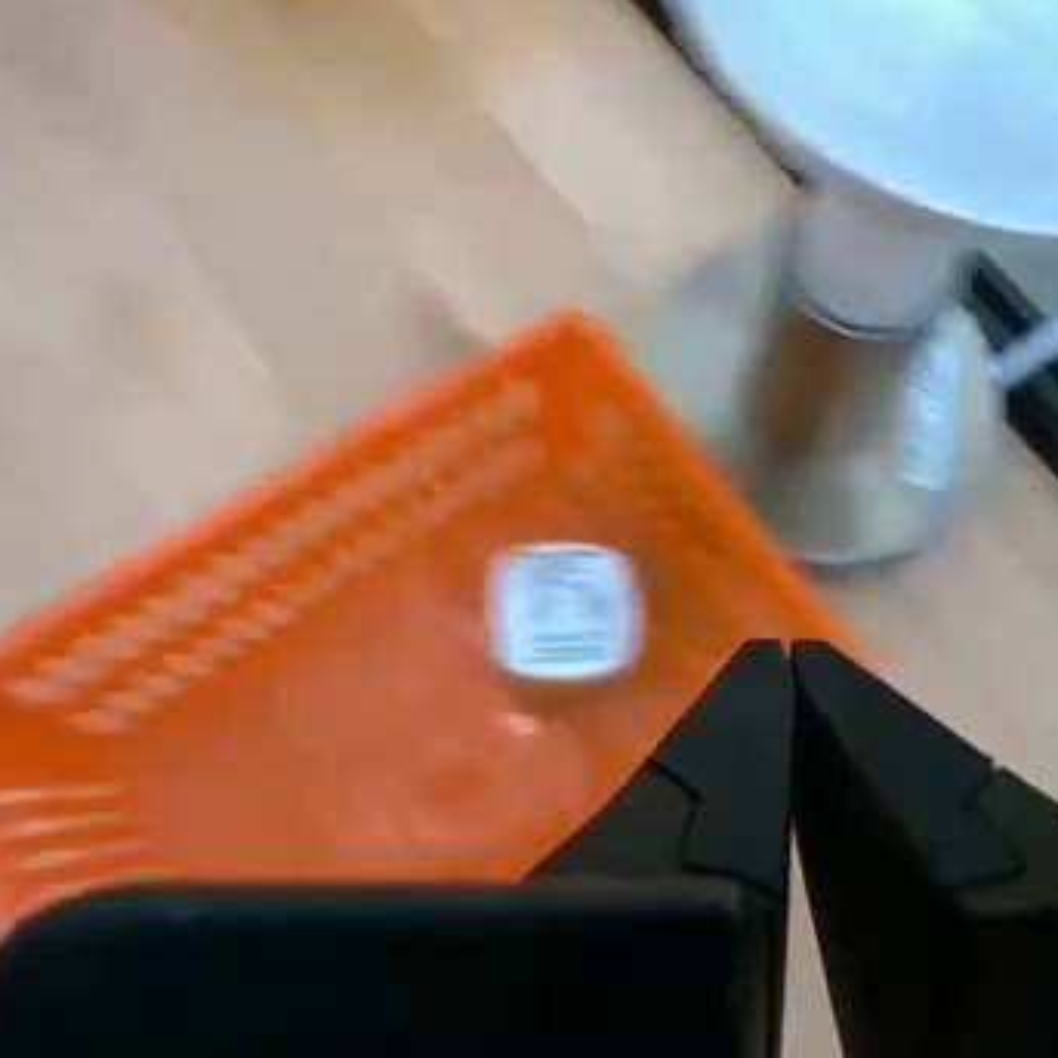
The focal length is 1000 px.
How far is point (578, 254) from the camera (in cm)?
28.4
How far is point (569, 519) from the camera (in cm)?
25.5
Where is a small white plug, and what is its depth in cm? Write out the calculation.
Location: (559, 615)
Edge pixels: (488, 612), (643, 612)
Span in the image = 643 - 488 = 155 px
Physical span ≈ 3.3 cm
Depth = focal length * physical span / span in the image = 1000 * 3.3 / 155 = 21.3 cm
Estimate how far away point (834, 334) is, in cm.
20.2
